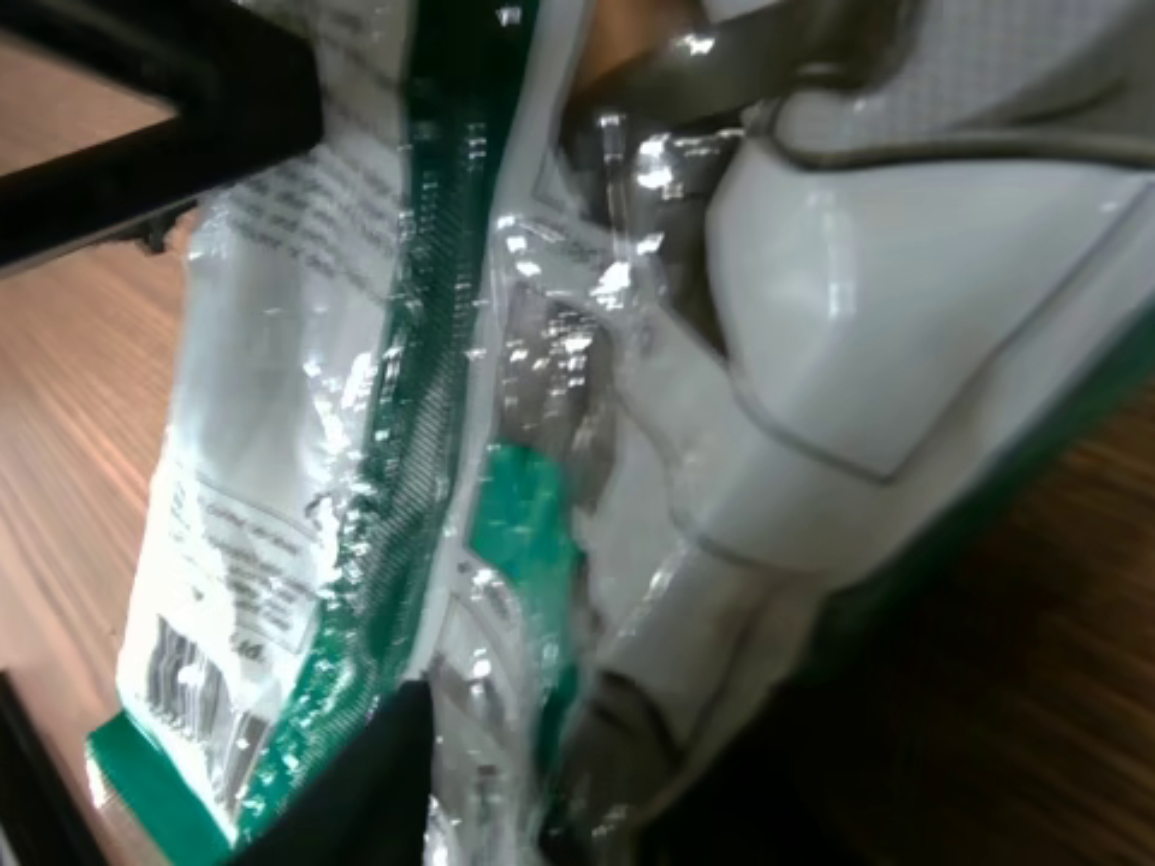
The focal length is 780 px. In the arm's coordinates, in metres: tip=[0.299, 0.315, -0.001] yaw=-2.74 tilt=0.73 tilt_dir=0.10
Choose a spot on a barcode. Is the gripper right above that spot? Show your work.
Barcode: pixel (224, 730)
Where the gripper would land: (549, 717)
Gap right in the picture ~ -0.077 m
Gap up in the picture ~ -0.033 m
Picture right, in the arm's axes = (cos(yaw), sin(yaw)) = (cos(-2.74), sin(-2.74)) = (-0.920, -0.391)
Picture up, in the arm's axes = (-sin(yaw), cos(yaw)) = (0.391, -0.920)
Move = gap right * picture right + gap up * picture up = -0.077 * (-0.920, -0.391) + (-0.033) * (0.391, -0.920) = (0.058, 0.060) m
New position = tip + move = (0.299, 0.315) + (0.058, 0.060) = (0.357, 0.375) m
Distance to move = sqrt(0.058**2 + 0.060**2) = 0.083 m
Lined up (within 0.02 m)? 0.083 >= 0.02, so no
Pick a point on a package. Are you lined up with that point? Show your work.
Package: pixel (706, 273)
Where the gripper would land: (549, 717)
Gap right in the picture ~ 0.020 m
Gap up in the picture ~ 0.054 m
Picture right, in the arm's axes = (cos(yaw), sin(yaw)) = (cos(-2.74), sin(-2.74)) = (-0.920, -0.391)
Picture up, in the arm's axes = (-sin(yaw), cos(yaw)) = (0.391, -0.920)
Move = gap right * picture right + gap up * picture up = 0.020 * (-0.920, -0.391) + 0.054 * (0.391, -0.920) = (0.003, -0.058) m
New position = tip + move = (0.299, 0.315) + (0.003, -0.058) = (0.302, 0.257) m
Distance to move = sqrt(0.003**2 + (-0.058)**2) = 0.058 m
Lined up (within 0.02 m)? 0.058 >= 0.02, so no
